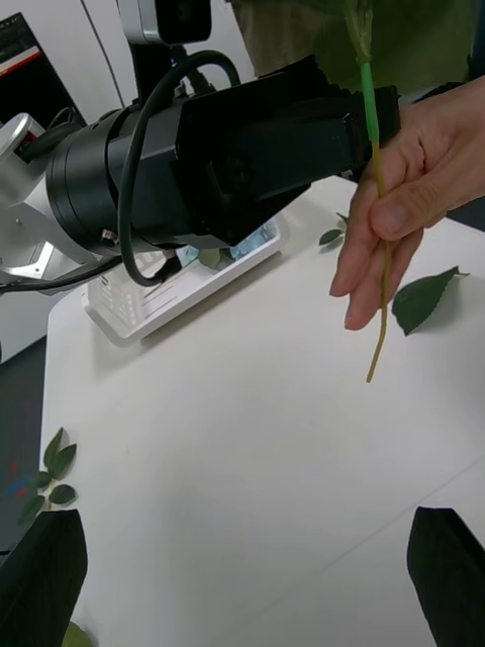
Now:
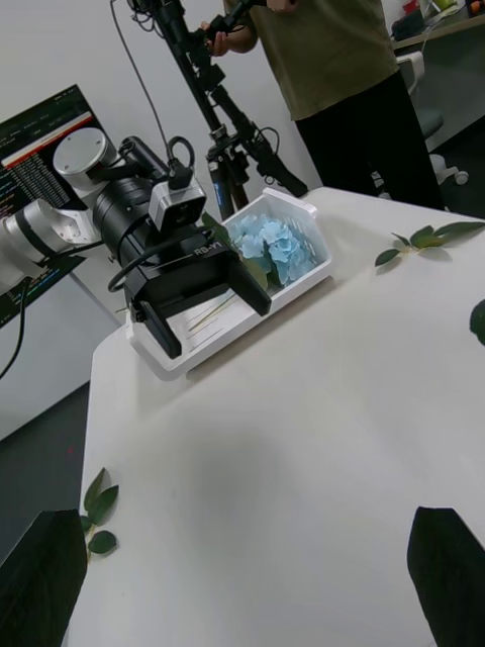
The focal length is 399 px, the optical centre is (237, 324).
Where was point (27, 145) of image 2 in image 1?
out of view
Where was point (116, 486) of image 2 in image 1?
[74, 444]
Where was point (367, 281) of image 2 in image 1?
[311, 259]
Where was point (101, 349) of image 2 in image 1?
[56, 310]
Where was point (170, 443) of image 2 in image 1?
[125, 405]
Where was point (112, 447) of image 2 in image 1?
[70, 408]
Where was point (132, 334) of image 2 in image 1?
[88, 302]
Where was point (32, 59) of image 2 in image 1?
out of view
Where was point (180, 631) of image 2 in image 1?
[132, 565]
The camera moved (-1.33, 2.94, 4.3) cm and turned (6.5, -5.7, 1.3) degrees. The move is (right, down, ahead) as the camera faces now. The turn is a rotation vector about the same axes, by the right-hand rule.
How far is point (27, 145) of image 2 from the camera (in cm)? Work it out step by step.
Match in image 1: out of view, so can't triangulate
Depth ≈ 181.7 cm
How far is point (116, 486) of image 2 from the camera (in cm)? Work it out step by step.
Match in image 1: (74, 444)
Lens distortion: small
With the camera's turn undone = (74, 444) rotated by (-6.5, 5.7, -1.3) degrees = (116, 493)
Shift in y = 493 - 486 = 7 px, too small to triangulate
Depth ≈ 57.1 cm
